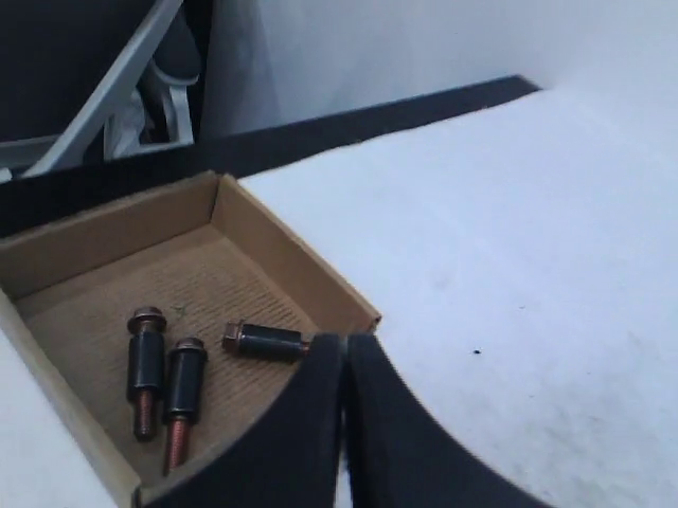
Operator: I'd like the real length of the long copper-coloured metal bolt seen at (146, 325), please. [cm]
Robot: In the real world, the longest dimension of the long copper-coloured metal bolt seen at (146, 325) is about 7.1 centimetres.
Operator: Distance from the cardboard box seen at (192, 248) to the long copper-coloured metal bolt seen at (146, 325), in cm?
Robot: The estimated distance from the cardboard box seen at (192, 248) to the long copper-coloured metal bolt seen at (146, 325) is 8.2 centimetres.
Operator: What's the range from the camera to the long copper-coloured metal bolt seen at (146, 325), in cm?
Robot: Seen from the camera, the long copper-coloured metal bolt seen at (146, 325) lies at a depth of 28.4 centimetres.
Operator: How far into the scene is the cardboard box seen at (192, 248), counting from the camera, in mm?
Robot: In camera coordinates, the cardboard box seen at (192, 248) has a depth of 355 millimetres.
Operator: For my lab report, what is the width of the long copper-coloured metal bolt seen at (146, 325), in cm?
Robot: To fit around the long copper-coloured metal bolt seen at (146, 325), the fingers should spread 1.7 centimetres.
